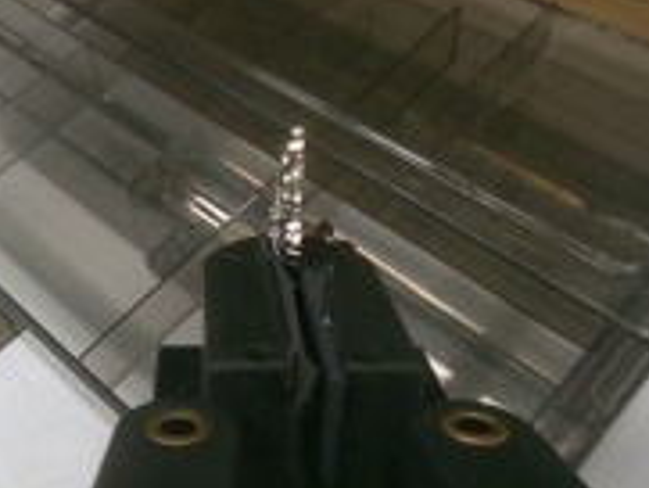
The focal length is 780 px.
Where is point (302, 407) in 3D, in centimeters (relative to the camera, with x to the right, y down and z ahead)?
(-0.3, 1.8, 8.4)

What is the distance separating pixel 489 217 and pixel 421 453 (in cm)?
8.1

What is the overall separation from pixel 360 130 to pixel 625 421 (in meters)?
0.130

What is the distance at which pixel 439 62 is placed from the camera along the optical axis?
204mm

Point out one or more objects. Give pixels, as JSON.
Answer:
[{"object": "small silver threaded pin", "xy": [295, 188]}]

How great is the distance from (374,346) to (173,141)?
135 mm

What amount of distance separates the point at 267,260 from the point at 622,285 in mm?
63

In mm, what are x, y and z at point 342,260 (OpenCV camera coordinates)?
(2, 2, 108)

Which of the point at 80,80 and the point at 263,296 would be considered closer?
the point at 263,296

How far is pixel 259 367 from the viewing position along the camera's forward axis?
0.260 ft

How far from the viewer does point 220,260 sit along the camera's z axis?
0.109 metres

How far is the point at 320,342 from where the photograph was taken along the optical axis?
8.6 cm

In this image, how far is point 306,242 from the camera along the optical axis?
0.117 meters

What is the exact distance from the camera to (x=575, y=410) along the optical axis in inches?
5.30

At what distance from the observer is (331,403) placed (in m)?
0.081

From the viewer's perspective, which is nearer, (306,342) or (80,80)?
(306,342)

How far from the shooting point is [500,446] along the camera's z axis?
0.241 feet
